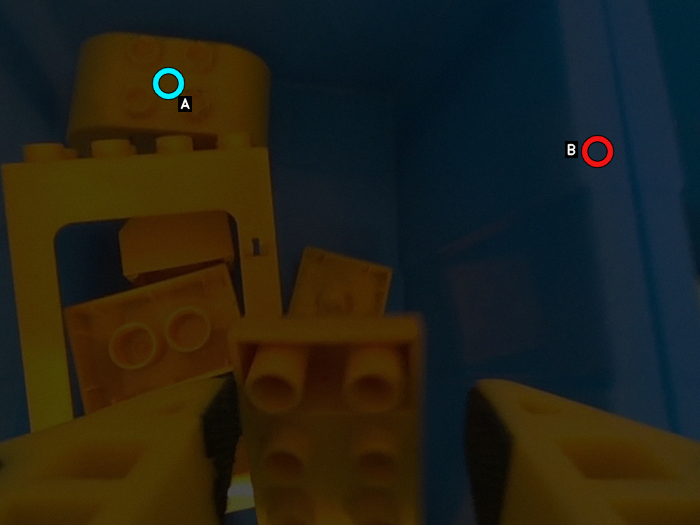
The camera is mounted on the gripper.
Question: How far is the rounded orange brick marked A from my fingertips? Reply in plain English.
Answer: That's about 11.0 cm.

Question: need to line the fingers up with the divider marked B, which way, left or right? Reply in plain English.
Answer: Should be right.

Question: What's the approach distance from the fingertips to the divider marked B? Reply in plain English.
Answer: It's 2.7 cm.

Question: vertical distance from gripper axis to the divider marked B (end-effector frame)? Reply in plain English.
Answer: That's 3.8 cm up, gripper frame.

